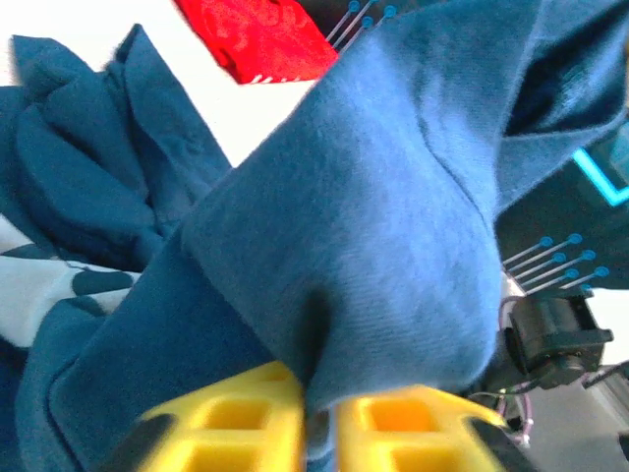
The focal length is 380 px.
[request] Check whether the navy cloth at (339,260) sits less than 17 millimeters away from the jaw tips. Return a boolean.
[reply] false
